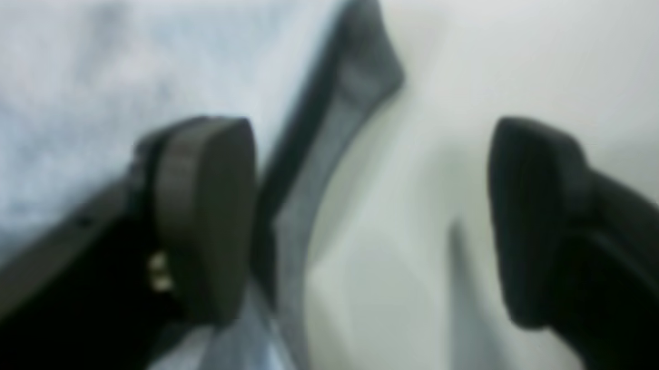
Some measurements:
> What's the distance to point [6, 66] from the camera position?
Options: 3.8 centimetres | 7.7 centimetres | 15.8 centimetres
15.8 centimetres
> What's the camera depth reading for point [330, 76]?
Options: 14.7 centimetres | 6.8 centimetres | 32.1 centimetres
14.7 centimetres
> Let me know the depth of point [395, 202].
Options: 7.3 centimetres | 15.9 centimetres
15.9 centimetres
